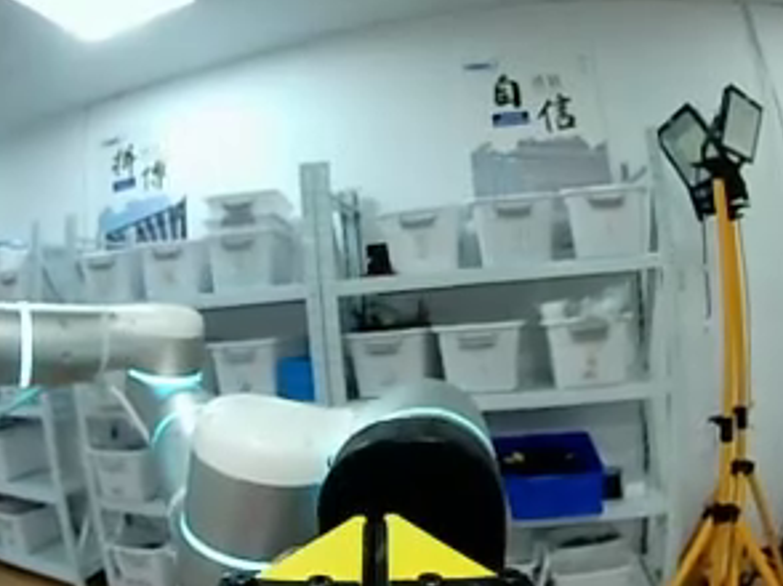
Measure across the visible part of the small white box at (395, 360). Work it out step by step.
Physical span ≈ 26.5 cm
Edges: (356, 365), (433, 356)
Span in pixels = sqrt((433 - 356)^2 + (365 - 356)^2) = 78 px
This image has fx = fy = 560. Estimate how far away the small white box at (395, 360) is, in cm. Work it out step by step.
Depth = focal length * physical span / span in pixels = 560 * 26.5 / 78 = 190.3 cm
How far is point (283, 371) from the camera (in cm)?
203.2
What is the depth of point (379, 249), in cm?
212.9
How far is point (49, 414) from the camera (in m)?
2.203
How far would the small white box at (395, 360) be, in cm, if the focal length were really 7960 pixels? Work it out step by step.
Depth = focal length * physical span / span in pixels = 7960 * 26.5 / 78 = 2704.4 cm
